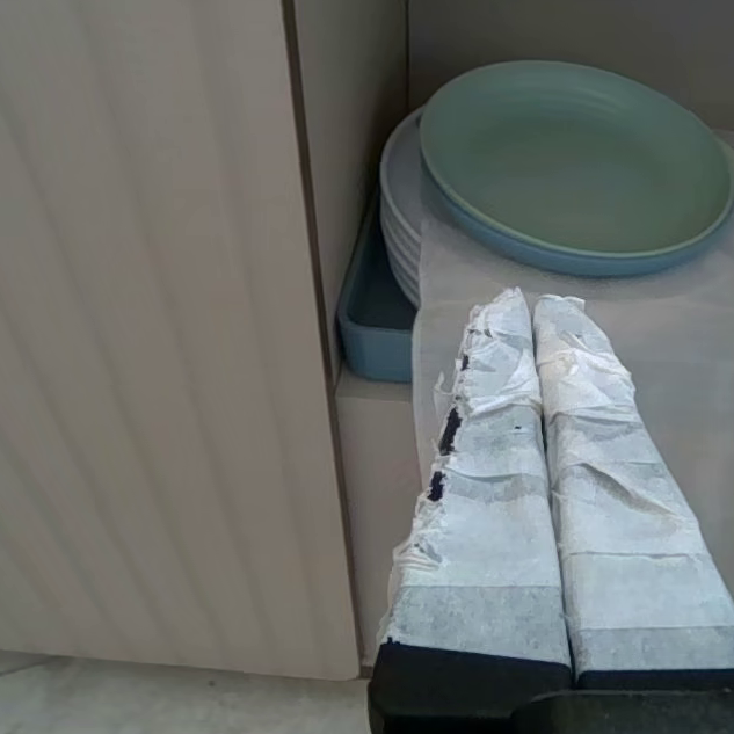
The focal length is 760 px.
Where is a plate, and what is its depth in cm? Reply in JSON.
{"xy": [576, 167], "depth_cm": 47.1}
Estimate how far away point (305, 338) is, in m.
0.346
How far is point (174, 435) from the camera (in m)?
0.397
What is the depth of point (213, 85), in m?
0.263
